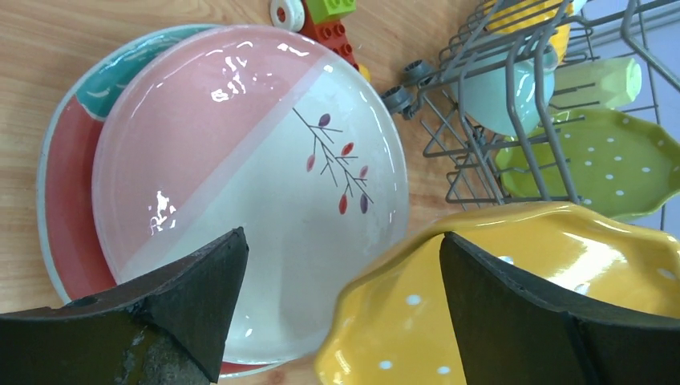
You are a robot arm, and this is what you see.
Prompt: Which is nearer in depth, the point at [665, 126] or the yellow plate near [402, 322]?
Response: The yellow plate near [402, 322].

Prompt: If I'm looking through this camera, how far away is the point at [69, 281]?
Response: Around 6.0 inches.

Prompt: Is the point at [346, 338] nearer to the point the photo was taken from than the point at [271, 160]?
Response: Yep.

Prompt: Identify the one closer to the camera: the point at [351, 270] or the point at [91, 47].
Response: The point at [91, 47].

Prompt: From this vantage point, how far off is the point at [236, 92]?
Response: Around 8.2 inches.

Prompt: What is the direct line distance between the yellow plate near [402, 322] and the point at [665, 126]?
Response: Around 33.9 inches.

Prompt: Please estimate how far the point at [69, 281] lies from the point at [271, 160].
Response: Around 4.7 inches.

